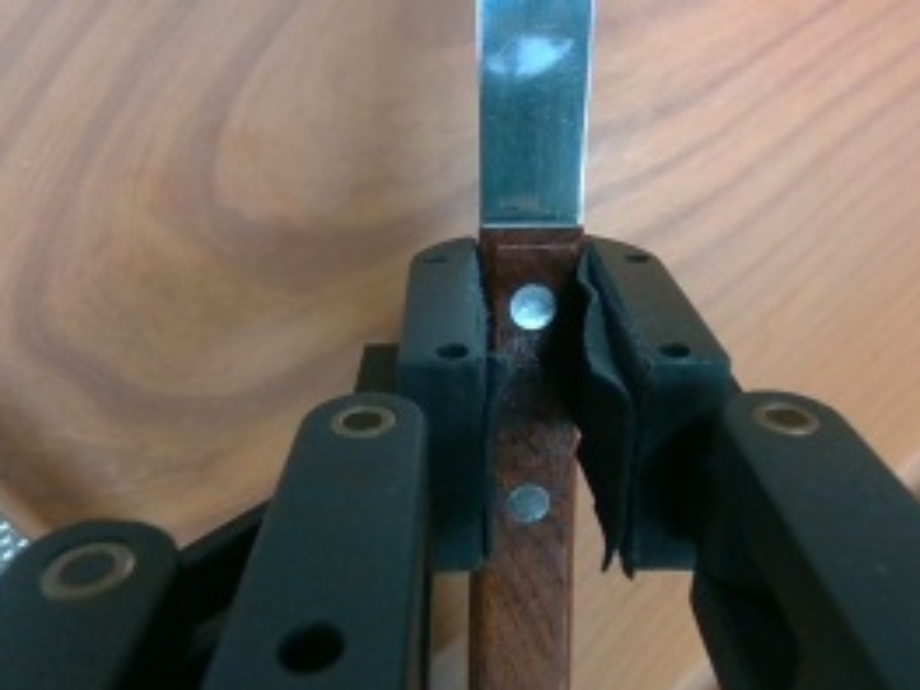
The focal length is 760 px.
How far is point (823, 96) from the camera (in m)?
0.149
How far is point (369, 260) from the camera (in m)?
0.123
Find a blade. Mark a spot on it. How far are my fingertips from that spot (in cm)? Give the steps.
Where the fingertips would meet: at (543, 350), depth ~ 11.2 cm
Blade: at (529, 36), depth ~ 8.9 cm
Forward = object depth - fingertip depth = 8.9 - 11.2 = -2.3 cm
Right of the fingertips ~ -0.4 cm
Down from the fingertips ~ -3.7 cm
Straight-line distance = sqrt(forward**2 + right**2 + down**2) = sqrt((-2.3)**2 + (-0.4)**2 + (-3.7)**2) = 4.4 cm
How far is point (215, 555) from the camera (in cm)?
6.9
